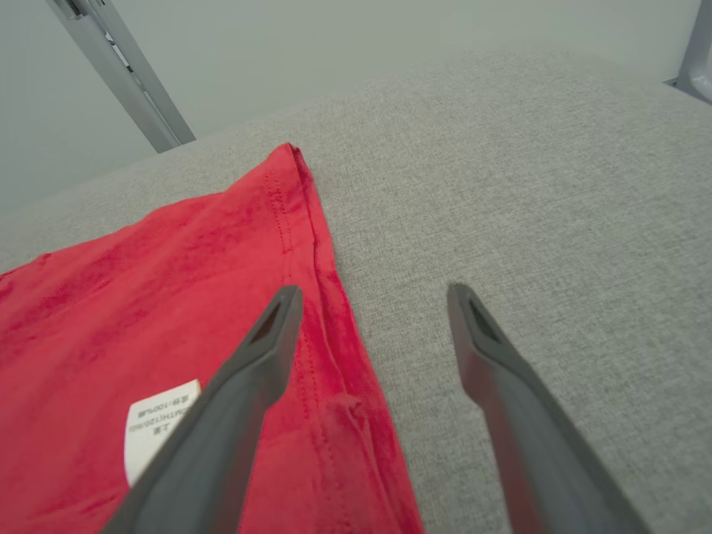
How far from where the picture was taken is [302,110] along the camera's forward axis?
0.32 m

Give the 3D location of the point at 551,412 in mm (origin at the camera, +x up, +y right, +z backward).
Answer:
(-26, 35, -65)

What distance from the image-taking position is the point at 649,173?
0.566 ft

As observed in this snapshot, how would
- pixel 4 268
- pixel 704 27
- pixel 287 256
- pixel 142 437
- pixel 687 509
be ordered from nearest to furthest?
pixel 687 509
pixel 142 437
pixel 287 256
pixel 4 268
pixel 704 27

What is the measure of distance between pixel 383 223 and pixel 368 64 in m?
0.53

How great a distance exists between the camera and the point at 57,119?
0.58 meters

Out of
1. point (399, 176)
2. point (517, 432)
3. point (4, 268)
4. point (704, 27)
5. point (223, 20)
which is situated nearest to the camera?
point (517, 432)

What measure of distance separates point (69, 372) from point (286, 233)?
12.1 cm

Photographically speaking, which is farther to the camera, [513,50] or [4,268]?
[513,50]

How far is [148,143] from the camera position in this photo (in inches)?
24.84

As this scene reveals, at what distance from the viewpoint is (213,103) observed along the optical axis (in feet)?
2.02

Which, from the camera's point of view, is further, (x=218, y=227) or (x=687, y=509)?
(x=218, y=227)

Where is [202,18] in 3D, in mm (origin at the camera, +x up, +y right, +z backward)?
(365, -226, -529)

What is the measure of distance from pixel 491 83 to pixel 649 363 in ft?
0.75

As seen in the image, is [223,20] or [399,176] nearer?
[399,176]

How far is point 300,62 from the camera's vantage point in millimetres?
594

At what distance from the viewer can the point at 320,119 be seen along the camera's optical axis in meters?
0.29

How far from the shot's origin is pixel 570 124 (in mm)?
212

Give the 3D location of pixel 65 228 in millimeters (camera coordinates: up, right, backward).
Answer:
(29, -221, -276)

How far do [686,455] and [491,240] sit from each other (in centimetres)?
9.9

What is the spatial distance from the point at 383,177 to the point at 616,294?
5.14 inches

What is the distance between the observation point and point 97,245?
0.23 m

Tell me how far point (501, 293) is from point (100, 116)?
2.282ft
